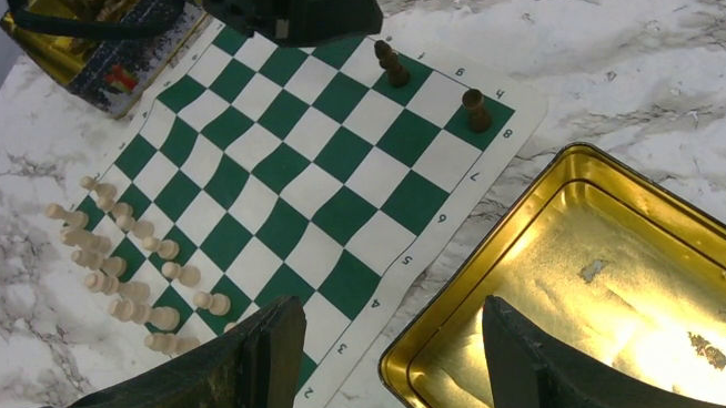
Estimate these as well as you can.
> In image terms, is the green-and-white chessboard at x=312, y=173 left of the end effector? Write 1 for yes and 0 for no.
1
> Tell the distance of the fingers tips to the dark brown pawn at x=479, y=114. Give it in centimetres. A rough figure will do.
21 cm
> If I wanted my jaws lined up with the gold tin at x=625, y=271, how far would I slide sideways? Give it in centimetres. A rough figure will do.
13 cm right
